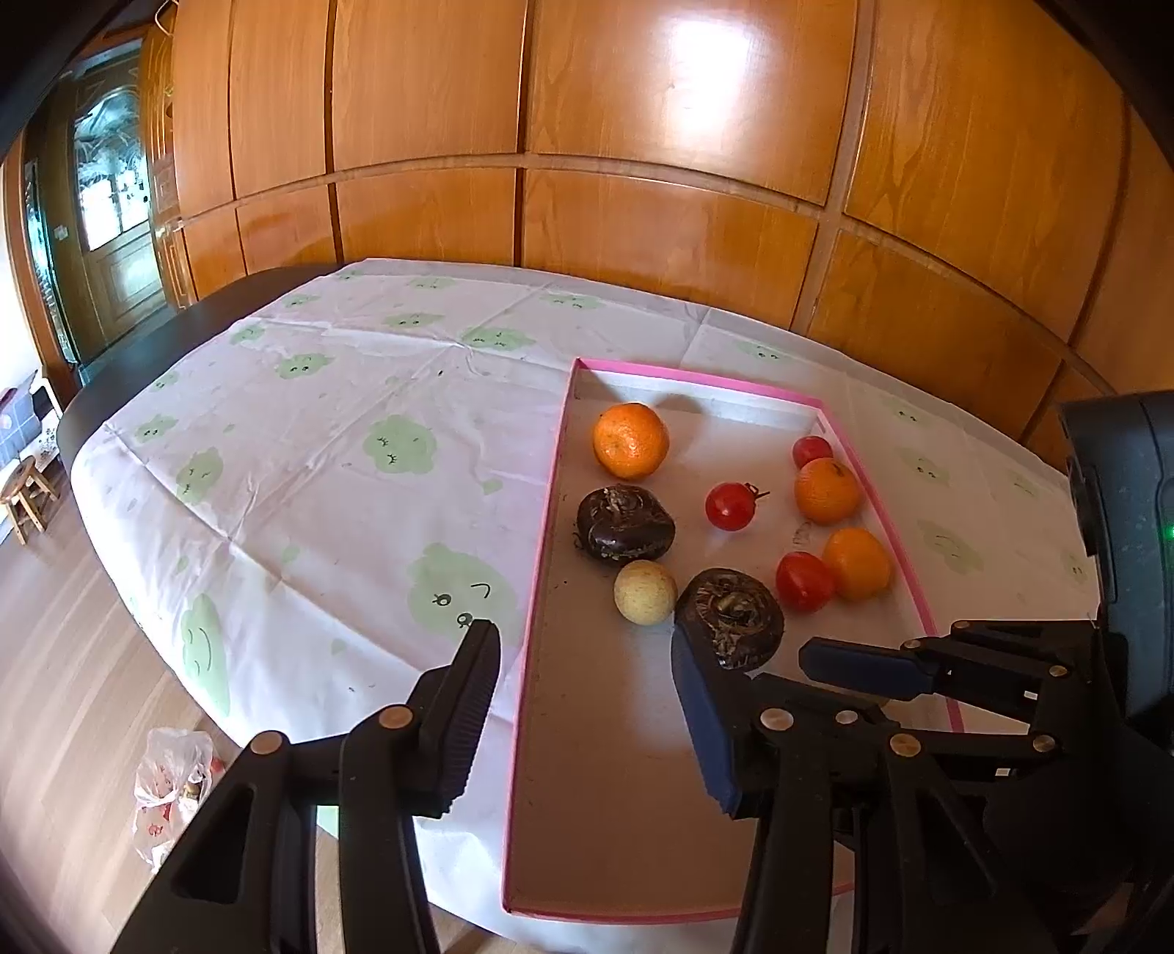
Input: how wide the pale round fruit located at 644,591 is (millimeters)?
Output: 27 millimeters
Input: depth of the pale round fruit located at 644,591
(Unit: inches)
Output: 7.0 inches
